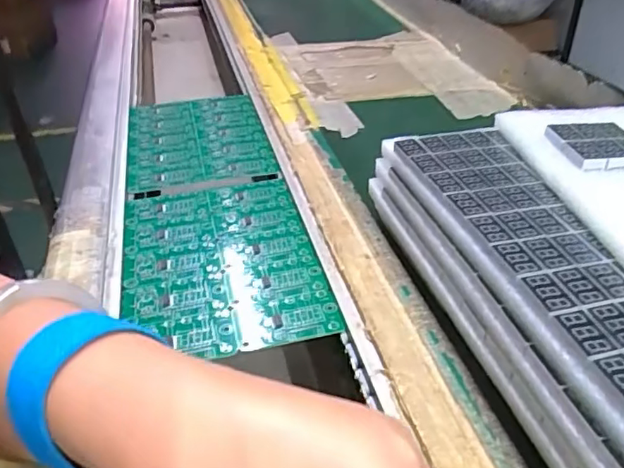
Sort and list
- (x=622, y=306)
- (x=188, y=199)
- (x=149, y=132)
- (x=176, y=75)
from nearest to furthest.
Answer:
(x=622, y=306) → (x=188, y=199) → (x=149, y=132) → (x=176, y=75)

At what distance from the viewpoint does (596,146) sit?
12.35 inches

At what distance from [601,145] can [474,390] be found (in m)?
0.16

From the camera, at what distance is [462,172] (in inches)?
12.53

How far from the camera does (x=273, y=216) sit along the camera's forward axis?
0.43 m

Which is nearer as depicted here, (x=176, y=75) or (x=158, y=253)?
(x=158, y=253)

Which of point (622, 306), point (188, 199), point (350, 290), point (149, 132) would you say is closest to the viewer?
point (622, 306)

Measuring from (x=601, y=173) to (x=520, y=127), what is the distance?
0.216 ft

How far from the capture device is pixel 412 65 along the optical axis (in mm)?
699

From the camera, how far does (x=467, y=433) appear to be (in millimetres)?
251

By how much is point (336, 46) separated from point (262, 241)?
1.465ft

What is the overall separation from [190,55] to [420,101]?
0.82m

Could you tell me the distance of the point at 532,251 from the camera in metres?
0.26

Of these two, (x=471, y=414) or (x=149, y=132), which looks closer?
(x=471, y=414)

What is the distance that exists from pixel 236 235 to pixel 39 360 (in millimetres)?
239

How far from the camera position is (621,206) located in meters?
0.31

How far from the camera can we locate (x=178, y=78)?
130.8 centimetres

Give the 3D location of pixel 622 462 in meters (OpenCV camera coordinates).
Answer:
(0.106, 0.078, 0.187)

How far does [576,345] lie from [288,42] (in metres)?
0.66

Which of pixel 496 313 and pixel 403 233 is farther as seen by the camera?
pixel 403 233

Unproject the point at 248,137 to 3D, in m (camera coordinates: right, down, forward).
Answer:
(-0.061, -0.093, 0.540)

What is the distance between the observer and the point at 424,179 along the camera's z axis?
320 millimetres

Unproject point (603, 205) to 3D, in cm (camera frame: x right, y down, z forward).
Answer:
(16.4, -1.6, 30.9)
